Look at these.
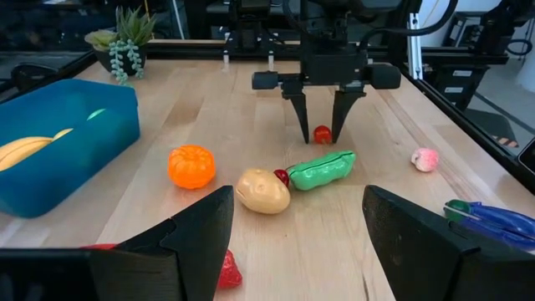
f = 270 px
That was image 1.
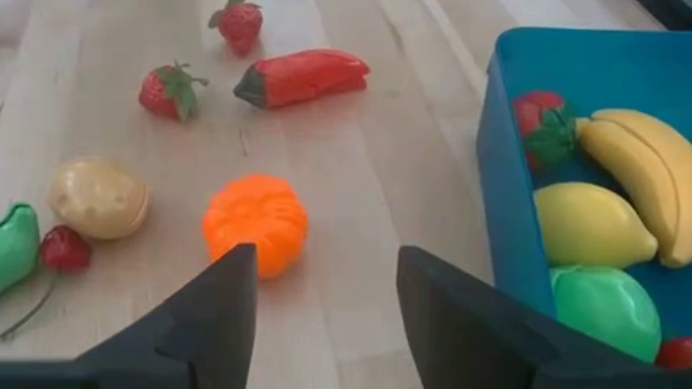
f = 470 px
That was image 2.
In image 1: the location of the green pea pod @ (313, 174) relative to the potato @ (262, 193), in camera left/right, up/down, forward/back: 5 cm to the right, 2 cm up and 3 cm forward
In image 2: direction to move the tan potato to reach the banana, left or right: right
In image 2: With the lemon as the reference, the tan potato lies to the left in the picture.
